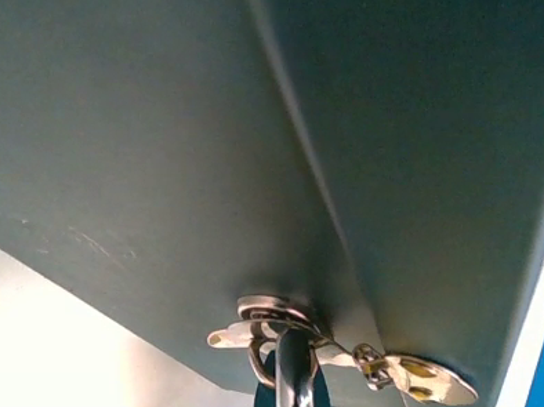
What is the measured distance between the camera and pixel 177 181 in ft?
0.193

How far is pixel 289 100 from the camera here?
0.143 feet

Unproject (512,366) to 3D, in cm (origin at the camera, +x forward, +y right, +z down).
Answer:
(57.9, 26.7, 18.0)

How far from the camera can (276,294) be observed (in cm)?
7.8

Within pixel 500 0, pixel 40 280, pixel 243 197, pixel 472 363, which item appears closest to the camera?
pixel 500 0

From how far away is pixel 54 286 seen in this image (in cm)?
12.1

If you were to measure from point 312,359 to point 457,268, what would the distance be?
0.025 metres

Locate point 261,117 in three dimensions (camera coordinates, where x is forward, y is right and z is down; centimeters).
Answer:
(4.6, -0.1, -0.7)

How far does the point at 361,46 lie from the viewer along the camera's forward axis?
37mm

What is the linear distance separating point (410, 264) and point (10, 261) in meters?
0.085

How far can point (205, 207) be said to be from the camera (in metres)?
0.062

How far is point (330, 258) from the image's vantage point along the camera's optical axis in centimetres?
6.4

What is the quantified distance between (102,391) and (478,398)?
98 millimetres

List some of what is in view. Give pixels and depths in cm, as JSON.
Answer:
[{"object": "dark box", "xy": [189, 86], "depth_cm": 4.6}, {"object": "key", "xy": [435, 382], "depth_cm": 8.7}]

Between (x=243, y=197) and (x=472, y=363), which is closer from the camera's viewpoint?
(x=243, y=197)

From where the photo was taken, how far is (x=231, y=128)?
4.9 centimetres

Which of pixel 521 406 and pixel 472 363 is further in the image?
pixel 521 406
